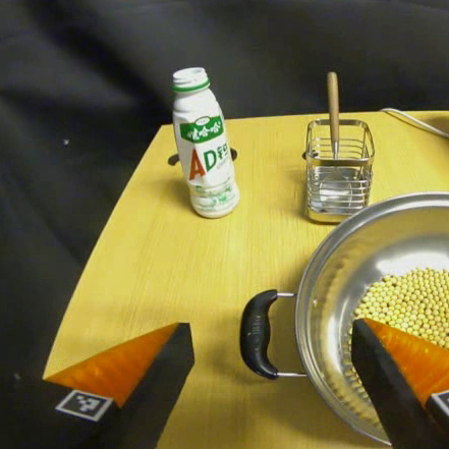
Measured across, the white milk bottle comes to 5.4 centimeters.
